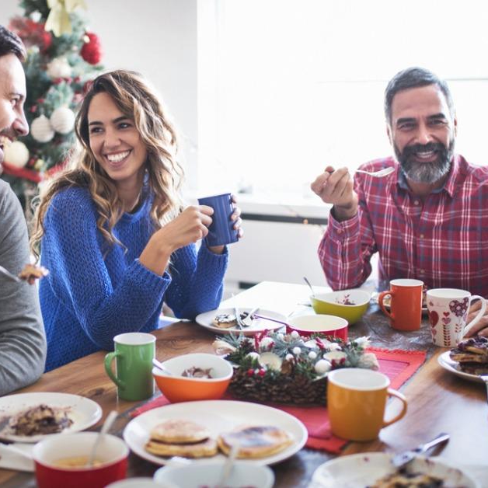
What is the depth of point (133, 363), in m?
1.50
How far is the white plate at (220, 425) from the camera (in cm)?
135.7
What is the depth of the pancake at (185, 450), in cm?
121.4
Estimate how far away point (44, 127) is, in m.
3.73
